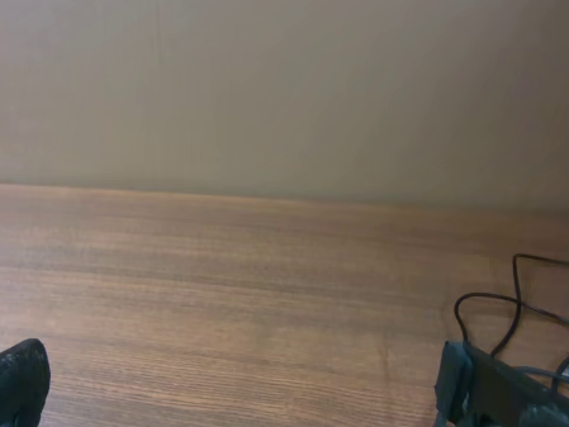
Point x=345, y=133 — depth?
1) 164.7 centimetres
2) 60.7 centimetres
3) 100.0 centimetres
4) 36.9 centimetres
2
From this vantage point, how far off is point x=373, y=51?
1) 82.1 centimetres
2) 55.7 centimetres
2
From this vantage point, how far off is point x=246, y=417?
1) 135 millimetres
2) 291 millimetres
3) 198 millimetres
2
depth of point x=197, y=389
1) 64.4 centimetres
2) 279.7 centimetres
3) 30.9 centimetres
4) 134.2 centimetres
3
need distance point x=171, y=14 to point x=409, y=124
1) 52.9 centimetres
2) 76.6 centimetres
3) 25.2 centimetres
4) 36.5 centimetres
4
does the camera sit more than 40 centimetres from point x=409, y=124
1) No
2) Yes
2
